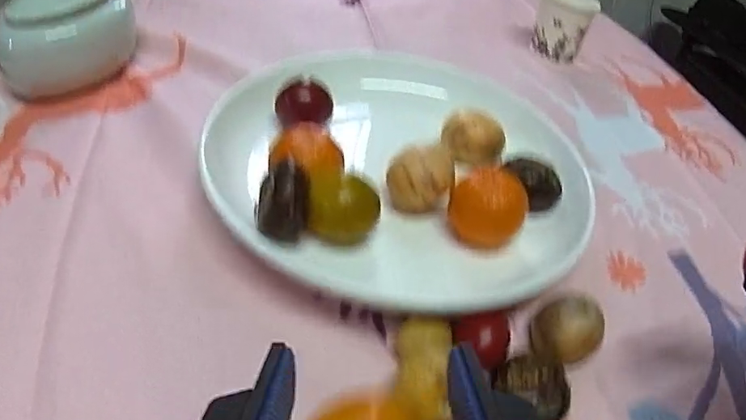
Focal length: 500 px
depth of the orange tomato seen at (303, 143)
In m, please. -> 0.284 meters
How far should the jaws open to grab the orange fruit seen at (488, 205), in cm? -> 4.8 centimeters
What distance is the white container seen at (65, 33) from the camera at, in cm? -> 32.5 centimeters
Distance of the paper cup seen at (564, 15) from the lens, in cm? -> 46.0 centimeters
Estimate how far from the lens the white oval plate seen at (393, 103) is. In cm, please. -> 38.9 centimeters
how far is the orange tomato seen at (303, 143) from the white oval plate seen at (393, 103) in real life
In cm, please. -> 13.1 centimeters
